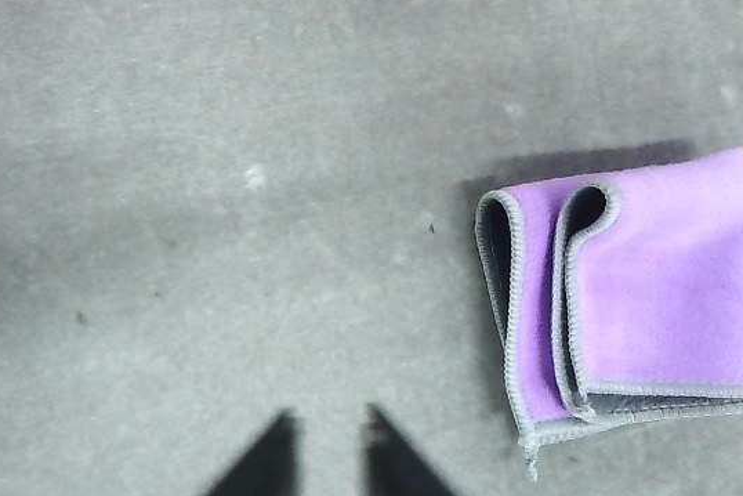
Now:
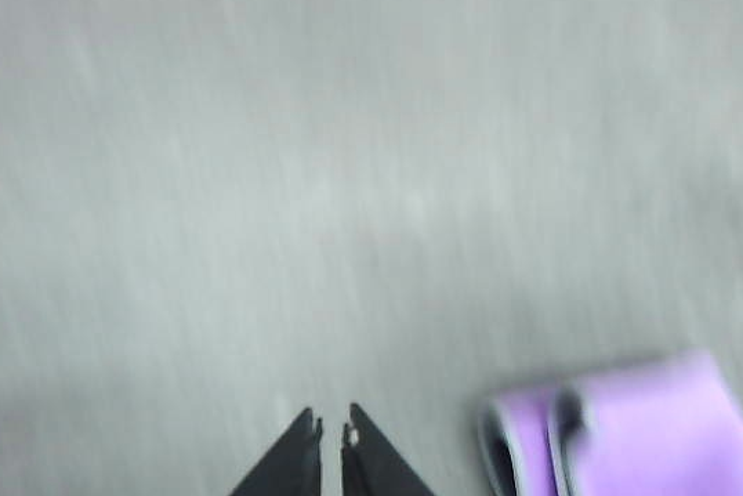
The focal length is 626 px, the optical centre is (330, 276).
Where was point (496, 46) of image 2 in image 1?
out of view
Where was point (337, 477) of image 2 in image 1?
[317, 268]
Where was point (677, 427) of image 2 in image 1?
[692, 216]
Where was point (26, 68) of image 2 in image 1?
out of view
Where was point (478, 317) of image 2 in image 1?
[490, 81]
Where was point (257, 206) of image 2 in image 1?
out of view
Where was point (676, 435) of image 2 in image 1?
[689, 225]
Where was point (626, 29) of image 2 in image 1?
out of view
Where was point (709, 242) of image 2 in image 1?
out of view
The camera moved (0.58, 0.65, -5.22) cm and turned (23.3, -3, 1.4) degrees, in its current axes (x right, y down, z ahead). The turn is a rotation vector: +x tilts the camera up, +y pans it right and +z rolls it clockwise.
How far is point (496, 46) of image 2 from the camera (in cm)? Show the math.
Match in image 1: out of view, so can't triangulate
Estimated depth ≈ 47.9 cm
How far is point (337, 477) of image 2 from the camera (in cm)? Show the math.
Match in image 1: (317, 268)
Lens distortion: small
With the camera's turn undone = (317, 268) rotated by (-23.3, 3, -1.4) degrees = (354, 536)
Disparity in y = 536 − 477 = 59 px
Pixels from centre = 536 − 276 = 260 px
Depth = (focal length × move down − pixels from centre × move ahead) ÷ disparity = (626 × 0.65 − 260 × (-5.22)) ÷ 59 = (406.9 − (-1357.2)) ÷ 59 = 1764.1 ÷ 59 = 29.9 cm
